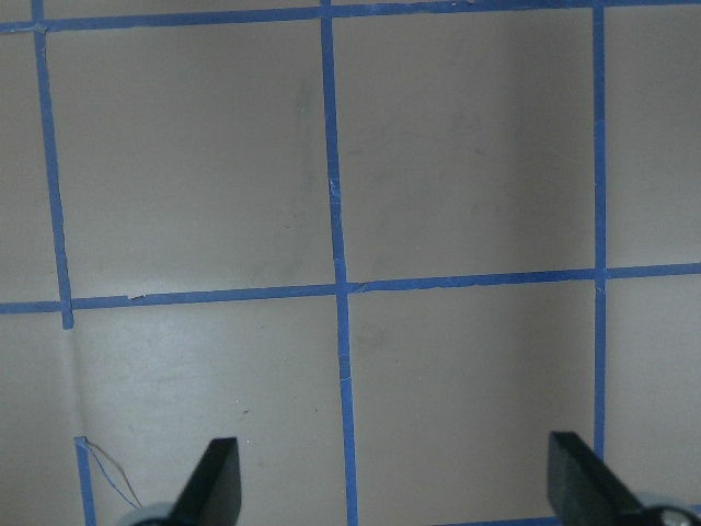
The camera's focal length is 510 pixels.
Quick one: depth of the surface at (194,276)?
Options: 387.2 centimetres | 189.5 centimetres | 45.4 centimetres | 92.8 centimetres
45.4 centimetres
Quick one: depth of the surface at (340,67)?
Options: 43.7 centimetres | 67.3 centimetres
43.7 centimetres
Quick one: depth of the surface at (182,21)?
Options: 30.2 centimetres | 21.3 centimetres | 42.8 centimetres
42.8 centimetres
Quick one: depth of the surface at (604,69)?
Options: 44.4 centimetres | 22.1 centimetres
44.4 centimetres
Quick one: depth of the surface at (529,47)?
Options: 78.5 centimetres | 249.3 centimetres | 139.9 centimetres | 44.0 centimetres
44.0 centimetres
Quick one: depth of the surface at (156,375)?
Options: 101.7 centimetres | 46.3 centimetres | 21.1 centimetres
46.3 centimetres
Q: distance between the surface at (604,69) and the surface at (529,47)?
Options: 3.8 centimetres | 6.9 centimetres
6.9 centimetres
